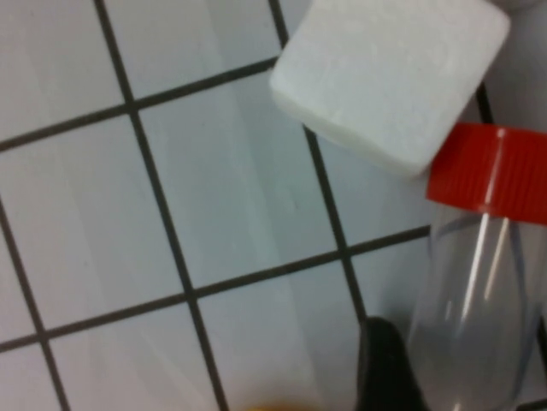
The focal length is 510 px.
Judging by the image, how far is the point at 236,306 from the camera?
163mm

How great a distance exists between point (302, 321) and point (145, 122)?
78 millimetres

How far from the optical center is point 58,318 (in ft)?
0.543

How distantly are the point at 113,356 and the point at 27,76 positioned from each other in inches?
3.56

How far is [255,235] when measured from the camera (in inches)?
6.26

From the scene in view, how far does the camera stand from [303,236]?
6.21 inches

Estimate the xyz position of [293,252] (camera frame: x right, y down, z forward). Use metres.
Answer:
(0.008, 0.013, 0.158)

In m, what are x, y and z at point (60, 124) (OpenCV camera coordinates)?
(-0.064, -0.027, 0.162)

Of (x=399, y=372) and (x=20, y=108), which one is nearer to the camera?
(x=399, y=372)

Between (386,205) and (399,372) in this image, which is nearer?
(399,372)

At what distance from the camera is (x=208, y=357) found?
16.3 cm

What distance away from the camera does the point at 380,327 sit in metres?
0.107

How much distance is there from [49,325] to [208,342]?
0.168 ft

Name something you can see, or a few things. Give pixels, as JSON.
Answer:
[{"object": "test tube", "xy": [479, 283]}]

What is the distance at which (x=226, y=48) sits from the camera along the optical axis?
6.04 inches

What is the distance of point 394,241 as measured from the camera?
0.159 meters

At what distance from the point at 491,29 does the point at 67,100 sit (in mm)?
118
